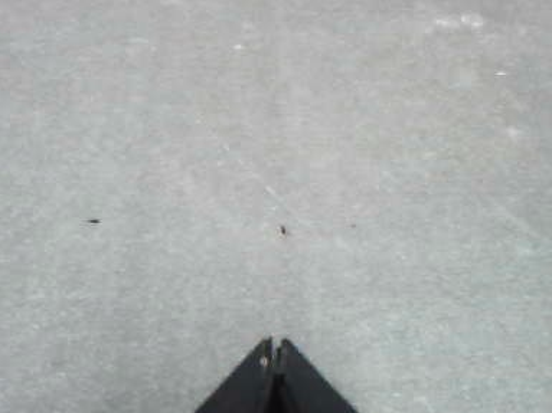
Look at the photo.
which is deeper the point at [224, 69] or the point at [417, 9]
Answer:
the point at [417, 9]
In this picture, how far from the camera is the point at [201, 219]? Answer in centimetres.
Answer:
approx. 25.3 cm
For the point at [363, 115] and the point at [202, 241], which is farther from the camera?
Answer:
the point at [363, 115]
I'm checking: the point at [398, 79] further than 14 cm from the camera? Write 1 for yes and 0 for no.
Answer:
1
